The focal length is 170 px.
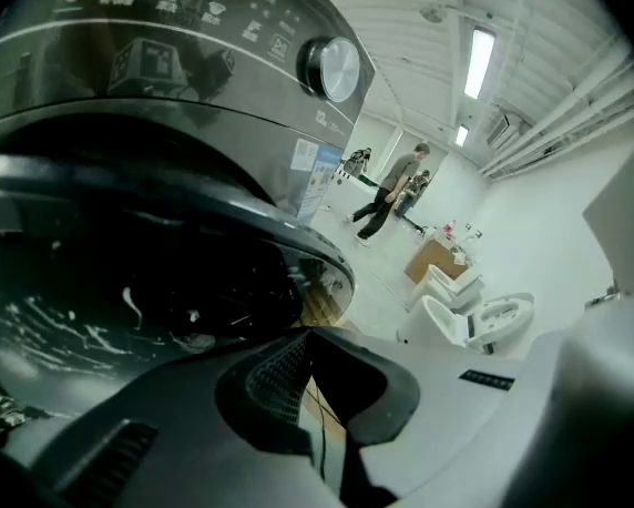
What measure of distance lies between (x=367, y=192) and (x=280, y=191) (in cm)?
287.4

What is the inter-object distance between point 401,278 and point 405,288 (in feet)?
0.57

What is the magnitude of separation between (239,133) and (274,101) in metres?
0.04

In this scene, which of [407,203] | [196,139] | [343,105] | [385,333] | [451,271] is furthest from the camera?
[407,203]

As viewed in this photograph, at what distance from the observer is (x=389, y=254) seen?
7.967 ft

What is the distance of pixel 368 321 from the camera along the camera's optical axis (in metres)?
1.33

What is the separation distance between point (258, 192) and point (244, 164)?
1.35 inches

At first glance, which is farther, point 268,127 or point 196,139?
point 268,127

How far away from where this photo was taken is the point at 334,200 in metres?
2.93

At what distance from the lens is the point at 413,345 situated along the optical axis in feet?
3.81

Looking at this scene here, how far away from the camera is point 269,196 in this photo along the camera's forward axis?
0.546 feet

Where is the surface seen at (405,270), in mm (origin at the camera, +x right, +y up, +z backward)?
(1237, -232, -2219)

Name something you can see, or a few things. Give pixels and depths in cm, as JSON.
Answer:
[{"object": "brown cardboard box", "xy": [435, 260], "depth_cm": 190.6}]

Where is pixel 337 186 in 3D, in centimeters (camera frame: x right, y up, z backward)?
(37.1, 118.2, -281.2)

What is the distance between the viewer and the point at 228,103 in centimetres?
7.9

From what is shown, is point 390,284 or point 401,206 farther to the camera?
point 401,206

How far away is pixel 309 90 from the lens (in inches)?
4.37

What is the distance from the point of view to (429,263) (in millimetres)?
1956
